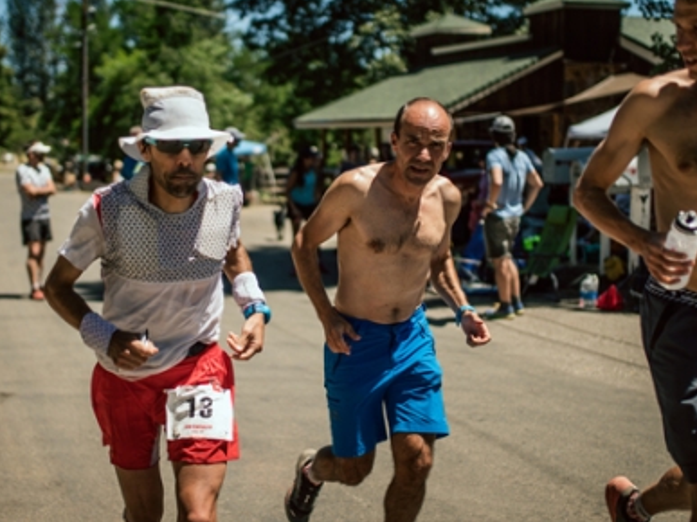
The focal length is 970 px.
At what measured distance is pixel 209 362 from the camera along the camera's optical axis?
357cm

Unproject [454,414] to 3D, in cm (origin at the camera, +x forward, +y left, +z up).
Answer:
(655, -71, -103)

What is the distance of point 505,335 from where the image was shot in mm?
9584

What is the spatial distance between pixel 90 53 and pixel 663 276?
60908 mm

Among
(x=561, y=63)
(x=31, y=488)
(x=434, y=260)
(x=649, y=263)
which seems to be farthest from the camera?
(x=561, y=63)

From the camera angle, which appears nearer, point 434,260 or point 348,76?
point 434,260

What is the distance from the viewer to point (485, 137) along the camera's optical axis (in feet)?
94.7

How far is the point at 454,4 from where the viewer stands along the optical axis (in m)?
40.1

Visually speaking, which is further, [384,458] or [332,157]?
[332,157]

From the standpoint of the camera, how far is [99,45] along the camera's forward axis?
2281 inches

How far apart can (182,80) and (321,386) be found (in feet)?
139

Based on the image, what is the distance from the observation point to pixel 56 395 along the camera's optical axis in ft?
23.3

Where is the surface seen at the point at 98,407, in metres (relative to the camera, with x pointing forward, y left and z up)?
(3.66, 0.95, -0.56)

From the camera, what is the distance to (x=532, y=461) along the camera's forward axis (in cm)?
548

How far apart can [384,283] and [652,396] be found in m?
3.70

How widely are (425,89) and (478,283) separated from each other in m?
16.0

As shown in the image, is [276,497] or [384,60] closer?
[276,497]

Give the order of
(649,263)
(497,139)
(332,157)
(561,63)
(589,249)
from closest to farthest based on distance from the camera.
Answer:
1. (649,263)
2. (497,139)
3. (589,249)
4. (561,63)
5. (332,157)

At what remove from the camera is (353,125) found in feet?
89.7

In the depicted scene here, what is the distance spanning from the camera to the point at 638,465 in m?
5.36

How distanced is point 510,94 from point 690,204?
77.6ft

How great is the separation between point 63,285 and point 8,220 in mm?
24822

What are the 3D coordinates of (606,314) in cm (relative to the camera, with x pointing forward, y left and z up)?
(1078, -282, -58)
